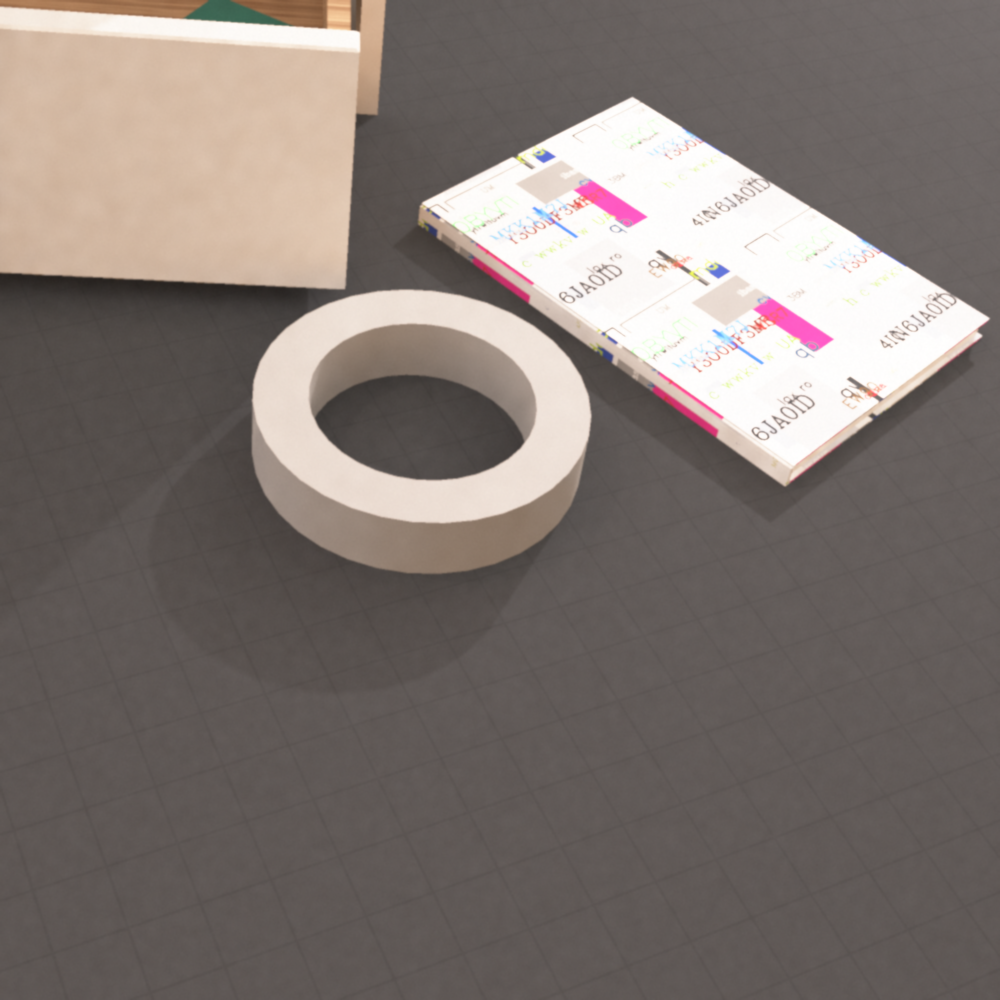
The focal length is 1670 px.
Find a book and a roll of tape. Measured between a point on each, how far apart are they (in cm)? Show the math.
Book: pixel (706, 284), depth: about 63.9 cm
Roll of tape: pixel (405, 508), depth: about 52.1 cm
Difference across the image: about 13.7 cm
Depth difference = 63.9 - 52.1 = 11.8 cm
Straight-line distance = sqrt(difference across the image^2 + depth difference^2) = sqrt(13.7^2 + 11.8^2) = 18.1 cm
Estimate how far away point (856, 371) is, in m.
0.61
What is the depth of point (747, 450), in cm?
58.6
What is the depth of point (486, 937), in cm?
44.9
